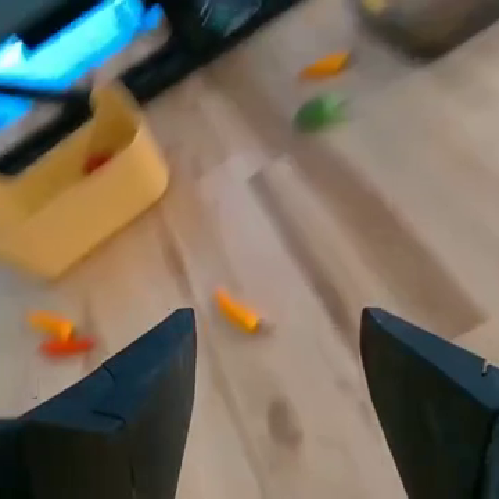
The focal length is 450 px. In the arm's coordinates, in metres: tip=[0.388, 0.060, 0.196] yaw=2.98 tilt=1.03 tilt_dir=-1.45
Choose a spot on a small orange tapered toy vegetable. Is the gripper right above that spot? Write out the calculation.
Small orange tapered toy vegetable: at (239, 312)
Where the gripper would land: (410, 468)
Error right in the image: about -0.105 m
Error up in the image: about 0.117 m
Image right, in the arm's axes = (cos(yaw), sin(yaw)) = (cos(2.98), sin(2.98)) = (-0.987, 0.161)
Image up, in the arm's axes = (-sin(yaw), cos(yaw)) = (-0.161, -0.987)
Move = error right * image right + error up * image up = -0.105 * (-0.987, 0.161) + 0.117 * (-0.161, -0.987) = (0.085, -0.132) m
Goal = tip + move = (0.388, 0.060) + (0.085, -0.132) = (0.473, -0.072) m
Distance to move = sqrt(0.085^2 + (-0.132)^2) = 0.157 m
Lined up (within 0.02 m)? 0.157 >= 0.02, so no
